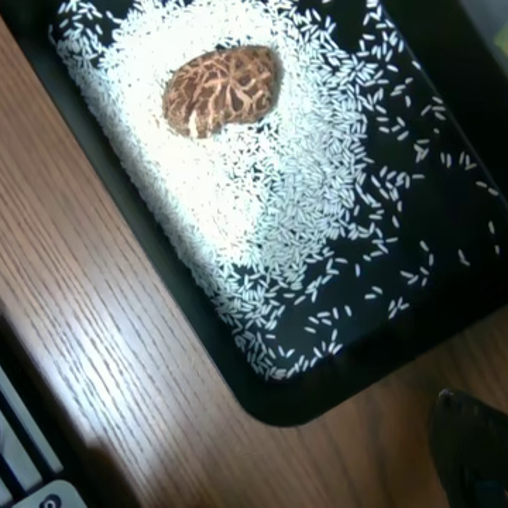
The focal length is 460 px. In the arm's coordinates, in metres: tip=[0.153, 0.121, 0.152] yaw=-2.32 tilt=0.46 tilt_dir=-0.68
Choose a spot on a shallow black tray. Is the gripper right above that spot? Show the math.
Shallow black tray: pixel (284, 402)
Where the gripper would land: (221, 318)
Gap right in the picture ≈ 0.034 m
Gap up in the picture ≈ -0.044 m
Picture right, in the arm's axes = (cos(yaw), sin(yaw)) = (cos(-2.32), sin(-2.32)) = (-0.681, -0.732)
Picture up, in the arm's axes = (-sin(yaw), cos(yaw)) = (0.732, -0.681)
Move = gap right × picture right + gap up × picture up = 0.034 × (-0.681, -0.732) + (-0.044) × (0.732, -0.681) = (-0.055, 0.005) m
New position = tip + move = (0.153, 0.121) + (-0.055, 0.005) = (0.098, 0.126) m
Distance to move = √((-0.055)² + 0.005²) = 0.055 m
Lined up (within 0.02 m)? 0.055 ≥ 0.02, so no
